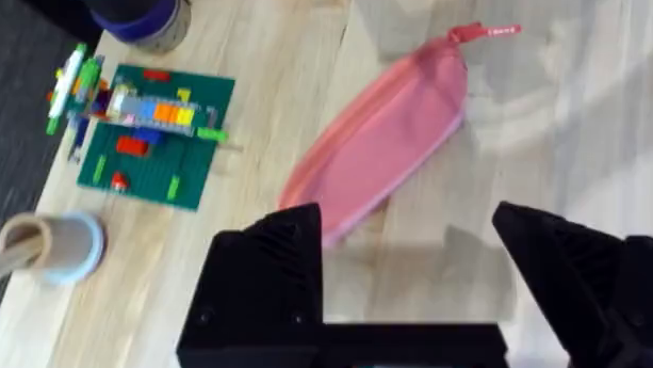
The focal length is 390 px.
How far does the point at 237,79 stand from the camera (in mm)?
449

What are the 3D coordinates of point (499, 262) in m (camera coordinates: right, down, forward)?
(0.158, 0.072, 0.359)

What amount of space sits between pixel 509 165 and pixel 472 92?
84 millimetres

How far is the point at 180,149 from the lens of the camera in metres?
0.436

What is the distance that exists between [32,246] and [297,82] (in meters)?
0.318

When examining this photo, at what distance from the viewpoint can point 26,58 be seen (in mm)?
1641

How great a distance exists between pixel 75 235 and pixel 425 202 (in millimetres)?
361

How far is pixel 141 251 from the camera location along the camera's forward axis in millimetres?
422

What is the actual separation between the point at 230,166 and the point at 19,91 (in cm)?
171.3

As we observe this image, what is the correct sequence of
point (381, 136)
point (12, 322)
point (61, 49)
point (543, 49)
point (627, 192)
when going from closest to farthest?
point (381, 136)
point (627, 192)
point (543, 49)
point (12, 322)
point (61, 49)

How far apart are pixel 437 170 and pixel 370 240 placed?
96 millimetres

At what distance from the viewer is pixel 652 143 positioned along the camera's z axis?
0.359m

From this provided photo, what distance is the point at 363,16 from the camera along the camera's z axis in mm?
439

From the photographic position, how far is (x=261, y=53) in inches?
17.75

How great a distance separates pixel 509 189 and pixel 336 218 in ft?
0.566

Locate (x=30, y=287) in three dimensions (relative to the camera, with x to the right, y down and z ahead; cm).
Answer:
(-33.8, 11.8, 43.6)

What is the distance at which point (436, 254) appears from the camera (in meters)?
0.370

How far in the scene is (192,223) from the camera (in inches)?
16.49

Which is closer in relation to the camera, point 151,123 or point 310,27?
point 151,123

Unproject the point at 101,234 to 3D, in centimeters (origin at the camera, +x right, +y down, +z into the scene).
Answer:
(-25.0, 5.6, 42.7)

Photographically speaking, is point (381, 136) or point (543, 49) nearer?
point (381, 136)

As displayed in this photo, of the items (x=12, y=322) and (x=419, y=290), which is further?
(x=12, y=322)

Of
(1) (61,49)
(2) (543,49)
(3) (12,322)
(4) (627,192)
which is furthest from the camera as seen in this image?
(1) (61,49)
